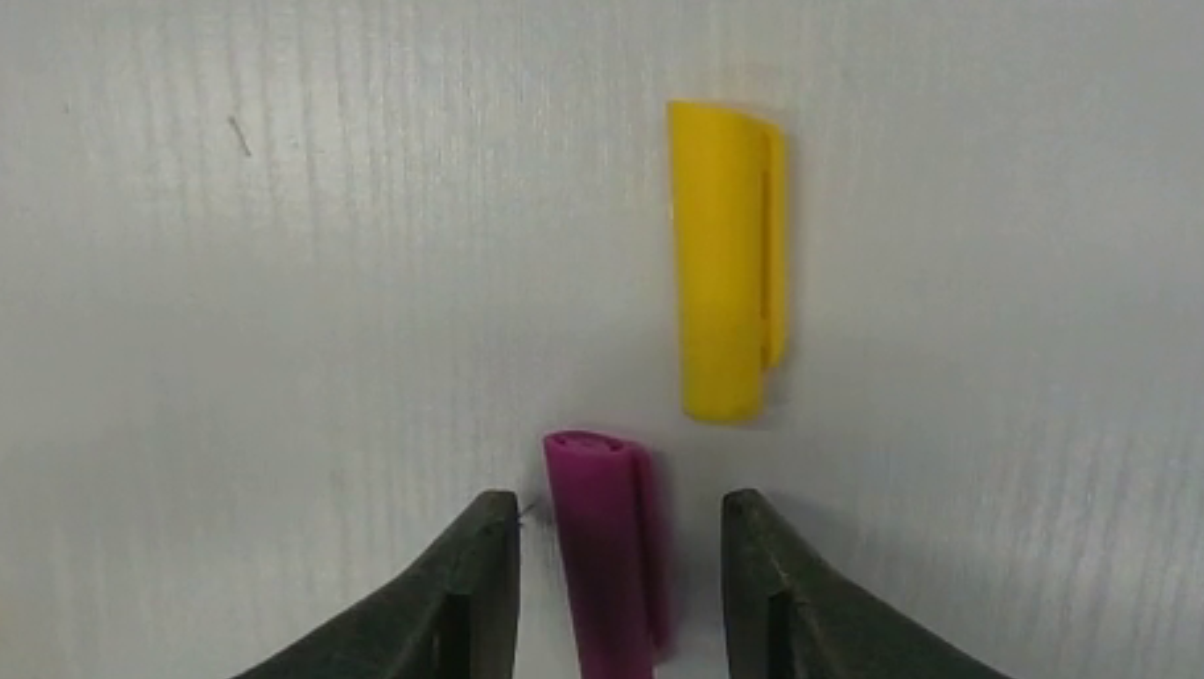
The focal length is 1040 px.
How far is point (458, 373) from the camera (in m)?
0.152
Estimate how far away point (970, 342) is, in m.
0.137
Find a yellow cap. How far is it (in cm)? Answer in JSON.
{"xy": [724, 151], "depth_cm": 12.8}
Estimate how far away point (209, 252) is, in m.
0.153
